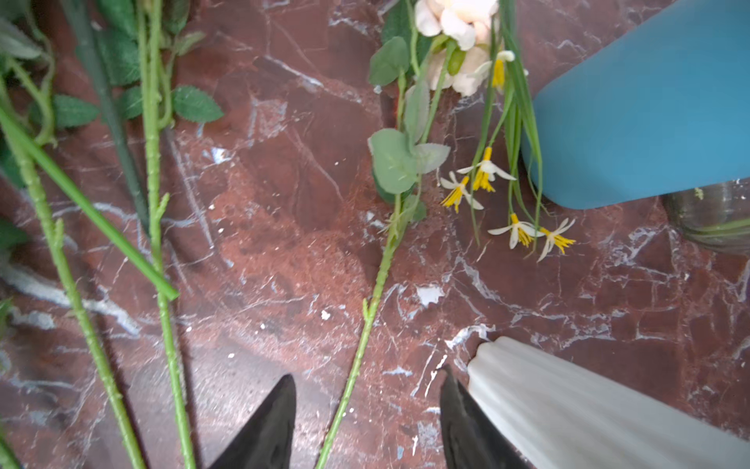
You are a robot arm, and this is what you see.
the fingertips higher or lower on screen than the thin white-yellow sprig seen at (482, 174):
lower
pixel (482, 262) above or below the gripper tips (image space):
above
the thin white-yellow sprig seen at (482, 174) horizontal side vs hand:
right
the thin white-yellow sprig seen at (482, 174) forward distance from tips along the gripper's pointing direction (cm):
11
